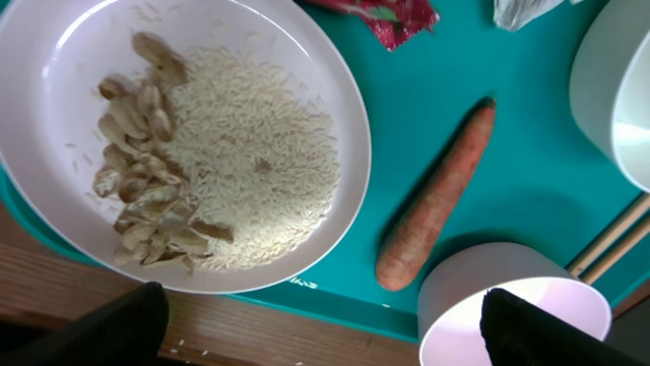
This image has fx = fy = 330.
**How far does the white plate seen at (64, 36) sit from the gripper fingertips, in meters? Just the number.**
0.158

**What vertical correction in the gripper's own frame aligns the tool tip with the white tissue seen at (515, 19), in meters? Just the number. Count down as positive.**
-0.074

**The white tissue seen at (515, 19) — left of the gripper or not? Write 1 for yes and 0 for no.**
0

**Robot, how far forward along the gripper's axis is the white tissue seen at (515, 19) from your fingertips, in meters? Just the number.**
0.095

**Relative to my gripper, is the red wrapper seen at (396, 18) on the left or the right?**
right

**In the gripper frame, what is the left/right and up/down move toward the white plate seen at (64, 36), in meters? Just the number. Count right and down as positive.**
[-0.114, -0.067]

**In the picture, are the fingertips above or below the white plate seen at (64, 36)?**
below

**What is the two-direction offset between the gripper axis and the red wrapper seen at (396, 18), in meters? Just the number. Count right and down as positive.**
[0.031, -0.074]

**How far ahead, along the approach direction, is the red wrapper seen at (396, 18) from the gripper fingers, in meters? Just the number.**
0.090

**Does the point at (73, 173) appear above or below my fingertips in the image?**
above

